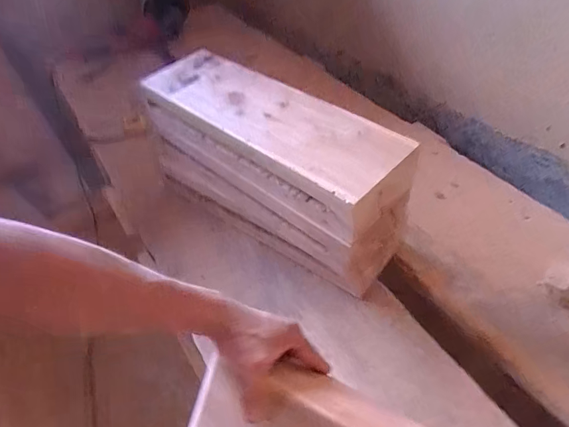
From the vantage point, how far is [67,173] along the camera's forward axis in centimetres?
125.1

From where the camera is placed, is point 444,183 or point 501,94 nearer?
point 444,183

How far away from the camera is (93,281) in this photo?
1.228 ft

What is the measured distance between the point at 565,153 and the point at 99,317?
2.838 feet

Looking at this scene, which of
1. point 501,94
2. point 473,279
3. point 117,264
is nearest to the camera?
point 117,264

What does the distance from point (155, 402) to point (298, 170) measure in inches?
41.15

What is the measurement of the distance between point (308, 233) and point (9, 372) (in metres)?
1.120

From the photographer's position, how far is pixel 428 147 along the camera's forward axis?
2.897ft

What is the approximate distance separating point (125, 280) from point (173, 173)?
0.508m

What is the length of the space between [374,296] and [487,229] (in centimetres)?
27.5

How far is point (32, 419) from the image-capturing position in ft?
3.841

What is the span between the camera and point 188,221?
0.855 m

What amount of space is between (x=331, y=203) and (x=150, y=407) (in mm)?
1059

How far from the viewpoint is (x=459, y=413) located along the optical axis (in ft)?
1.764

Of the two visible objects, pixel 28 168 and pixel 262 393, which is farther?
pixel 28 168

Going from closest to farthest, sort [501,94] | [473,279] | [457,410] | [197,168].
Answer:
[457,410] < [473,279] < [197,168] < [501,94]

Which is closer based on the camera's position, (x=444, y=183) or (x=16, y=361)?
(x=444, y=183)

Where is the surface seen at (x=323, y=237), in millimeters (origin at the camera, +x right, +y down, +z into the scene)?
(56, 35, 572)

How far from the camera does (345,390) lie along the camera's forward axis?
456mm

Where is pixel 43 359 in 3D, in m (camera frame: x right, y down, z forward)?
(-0.731, 0.442, 1.200)

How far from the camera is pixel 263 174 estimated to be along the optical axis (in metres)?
0.610

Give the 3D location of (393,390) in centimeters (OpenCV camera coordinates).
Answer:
(15.4, 25.0, 55.9)

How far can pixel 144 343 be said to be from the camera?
1.235 meters
